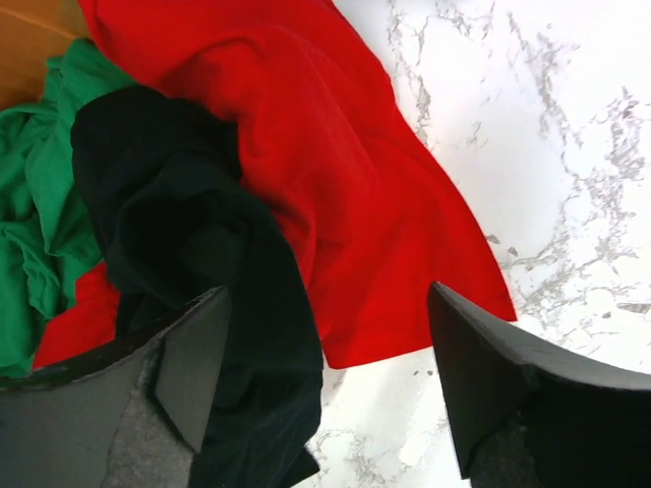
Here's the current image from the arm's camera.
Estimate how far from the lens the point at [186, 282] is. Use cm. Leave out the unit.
18.3
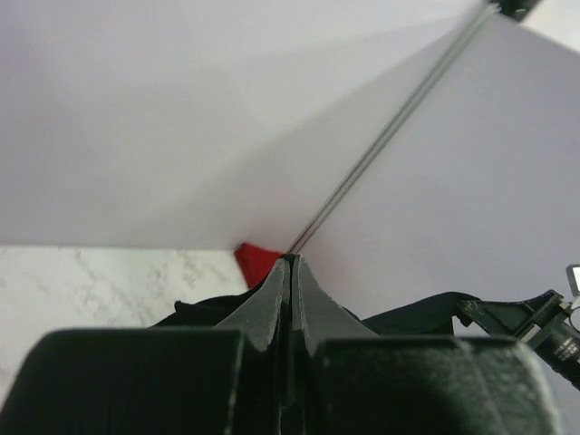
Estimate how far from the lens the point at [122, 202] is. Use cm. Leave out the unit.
80.0
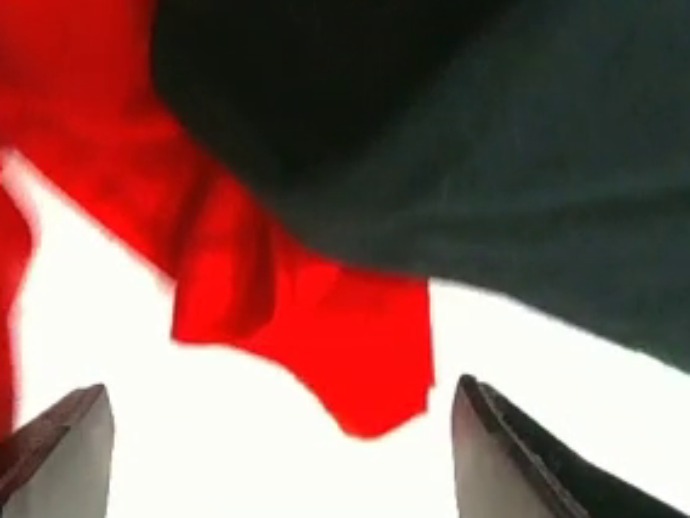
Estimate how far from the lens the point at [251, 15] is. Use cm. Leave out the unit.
16.5
